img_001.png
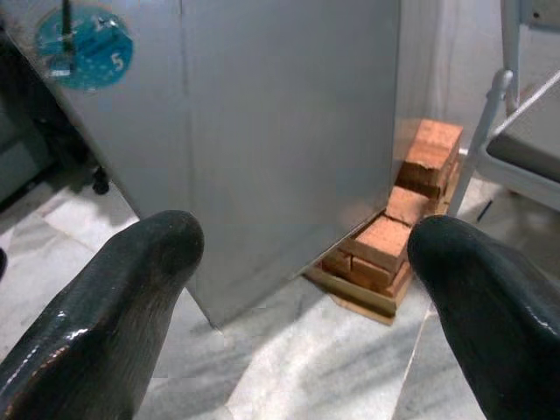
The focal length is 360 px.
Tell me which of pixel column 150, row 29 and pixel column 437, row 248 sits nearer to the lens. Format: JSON {"answer": "pixel column 437, row 248"}
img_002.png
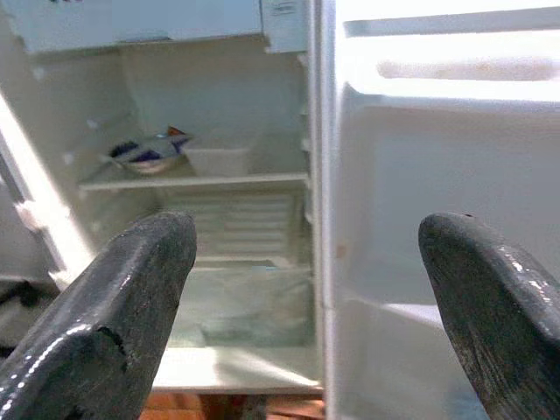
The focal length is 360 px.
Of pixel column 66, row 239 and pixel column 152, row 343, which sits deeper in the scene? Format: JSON {"answer": "pixel column 66, row 239"}
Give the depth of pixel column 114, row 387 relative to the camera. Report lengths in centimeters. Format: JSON {"answer_cm": 6.1}
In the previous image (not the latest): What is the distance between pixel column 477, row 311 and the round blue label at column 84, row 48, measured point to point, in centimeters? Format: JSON {"answer_cm": 31.8}
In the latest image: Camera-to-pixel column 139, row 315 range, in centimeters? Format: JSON {"answer_cm": 6.6}
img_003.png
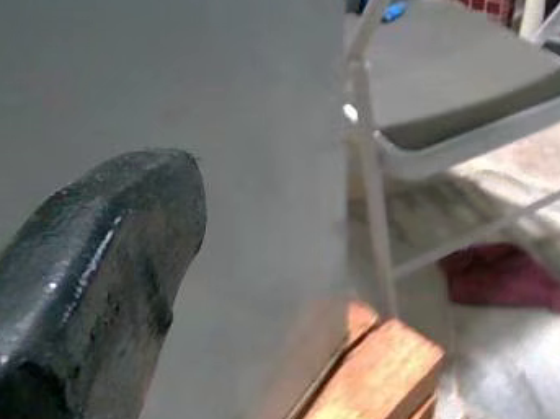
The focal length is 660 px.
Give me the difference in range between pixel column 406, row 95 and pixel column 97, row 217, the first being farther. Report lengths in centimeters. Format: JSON {"answer_cm": 80.4}
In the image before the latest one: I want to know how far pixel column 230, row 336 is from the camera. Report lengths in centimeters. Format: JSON {"answer_cm": 72.7}
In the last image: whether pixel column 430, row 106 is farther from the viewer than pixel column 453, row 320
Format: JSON {"answer": false}
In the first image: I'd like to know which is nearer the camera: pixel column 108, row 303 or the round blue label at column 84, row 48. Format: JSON {"answer": "pixel column 108, row 303"}
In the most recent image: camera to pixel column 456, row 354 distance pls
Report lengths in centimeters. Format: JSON {"answer_cm": 102.7}
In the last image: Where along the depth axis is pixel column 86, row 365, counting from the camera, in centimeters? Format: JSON {"answer_cm": 6.8}
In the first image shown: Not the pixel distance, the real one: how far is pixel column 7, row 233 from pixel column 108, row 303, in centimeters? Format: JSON {"answer_cm": 157.7}
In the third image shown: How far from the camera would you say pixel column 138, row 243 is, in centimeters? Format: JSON {"answer_cm": 7.8}
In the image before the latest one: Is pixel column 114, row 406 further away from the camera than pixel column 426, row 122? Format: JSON {"answer": false}
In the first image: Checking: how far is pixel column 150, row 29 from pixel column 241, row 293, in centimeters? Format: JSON {"answer_cm": 42.6}
